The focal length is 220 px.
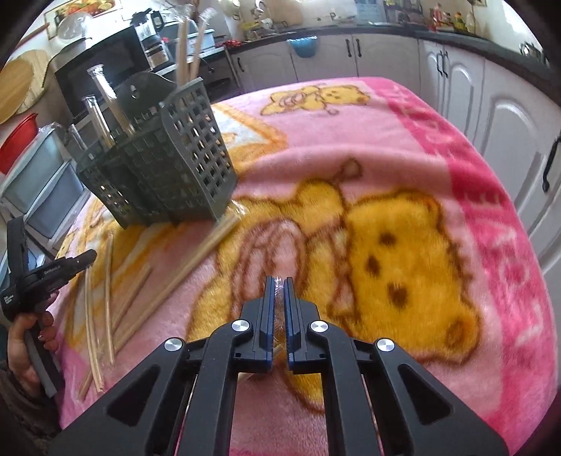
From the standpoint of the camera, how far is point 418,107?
253mm

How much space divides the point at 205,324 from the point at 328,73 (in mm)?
1468

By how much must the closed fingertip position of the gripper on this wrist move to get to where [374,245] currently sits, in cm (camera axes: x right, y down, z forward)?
(6.8, -2.6, 1.4)

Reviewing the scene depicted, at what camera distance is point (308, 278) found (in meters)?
0.14

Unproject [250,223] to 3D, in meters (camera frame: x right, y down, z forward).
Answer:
(-0.024, -0.007, 0.187)

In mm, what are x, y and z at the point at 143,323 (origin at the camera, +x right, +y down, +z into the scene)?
(-116, 80, 147)

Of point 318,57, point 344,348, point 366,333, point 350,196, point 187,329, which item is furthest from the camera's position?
point 318,57

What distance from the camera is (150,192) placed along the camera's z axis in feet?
0.59

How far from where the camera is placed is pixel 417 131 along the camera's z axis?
0.719 ft

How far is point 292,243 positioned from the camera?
0.16 meters

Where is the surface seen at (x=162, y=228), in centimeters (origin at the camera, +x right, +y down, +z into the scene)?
(-13.0, -0.3, 21.7)

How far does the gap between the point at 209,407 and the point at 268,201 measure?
17.6cm

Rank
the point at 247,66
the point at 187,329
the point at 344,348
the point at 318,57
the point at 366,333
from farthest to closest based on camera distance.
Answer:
the point at 247,66, the point at 318,57, the point at 187,329, the point at 366,333, the point at 344,348

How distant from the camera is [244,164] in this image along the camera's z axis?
9.49 inches

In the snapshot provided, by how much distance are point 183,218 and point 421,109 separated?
0.38 m

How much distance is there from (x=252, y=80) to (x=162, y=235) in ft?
5.00

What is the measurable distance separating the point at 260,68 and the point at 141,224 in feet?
4.78

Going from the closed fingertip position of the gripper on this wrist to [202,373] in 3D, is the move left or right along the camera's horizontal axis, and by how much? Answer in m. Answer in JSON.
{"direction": "left", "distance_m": 0.023}

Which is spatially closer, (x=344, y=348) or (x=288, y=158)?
(x=344, y=348)

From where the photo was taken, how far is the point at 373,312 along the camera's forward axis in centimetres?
11.5

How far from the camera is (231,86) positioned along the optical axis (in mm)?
1248

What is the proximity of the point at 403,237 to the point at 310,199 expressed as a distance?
0.281ft

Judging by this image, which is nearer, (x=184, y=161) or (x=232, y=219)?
(x=184, y=161)

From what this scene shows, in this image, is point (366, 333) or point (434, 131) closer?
point (366, 333)

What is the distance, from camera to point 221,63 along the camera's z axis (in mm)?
1168

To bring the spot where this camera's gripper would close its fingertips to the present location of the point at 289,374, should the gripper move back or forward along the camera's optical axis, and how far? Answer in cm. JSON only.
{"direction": "back", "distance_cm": 2.5}

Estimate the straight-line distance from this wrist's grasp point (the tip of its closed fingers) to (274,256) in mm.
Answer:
35
